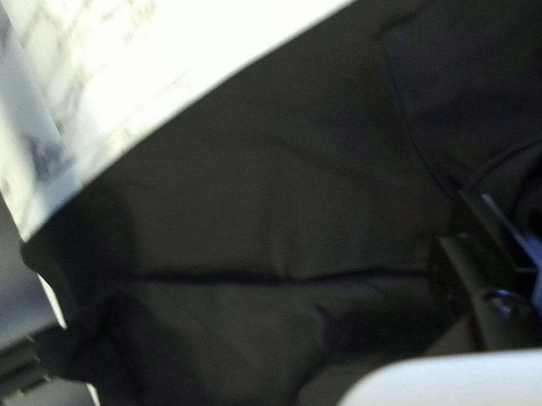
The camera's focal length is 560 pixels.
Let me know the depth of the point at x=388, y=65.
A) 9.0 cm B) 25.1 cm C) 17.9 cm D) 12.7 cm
B) 25.1 cm
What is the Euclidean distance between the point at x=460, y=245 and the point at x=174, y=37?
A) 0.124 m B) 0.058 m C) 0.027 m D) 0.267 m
D) 0.267 m
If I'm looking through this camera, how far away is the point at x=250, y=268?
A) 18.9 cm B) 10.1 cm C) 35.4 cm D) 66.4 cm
C) 35.4 cm
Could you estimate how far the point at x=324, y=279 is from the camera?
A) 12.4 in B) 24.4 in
A) 12.4 in
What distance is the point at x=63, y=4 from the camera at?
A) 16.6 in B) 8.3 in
A) 16.6 in
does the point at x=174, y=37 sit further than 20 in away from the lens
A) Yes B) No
B) No
